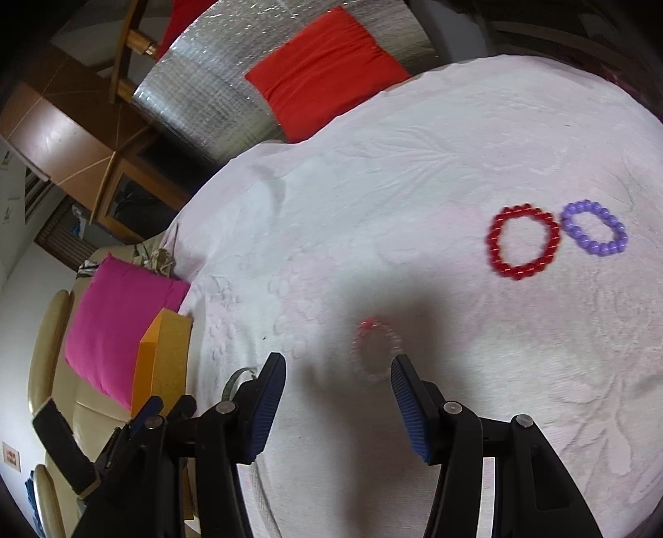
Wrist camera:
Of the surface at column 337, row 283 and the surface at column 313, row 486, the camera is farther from the surface at column 337, row 283.
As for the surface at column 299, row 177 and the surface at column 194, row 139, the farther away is the surface at column 194, row 139.
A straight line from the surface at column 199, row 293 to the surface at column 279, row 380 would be 42.4 cm long.
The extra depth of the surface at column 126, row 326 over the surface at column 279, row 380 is 36.1 cm.
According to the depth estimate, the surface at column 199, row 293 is 45.2 cm from the camera.
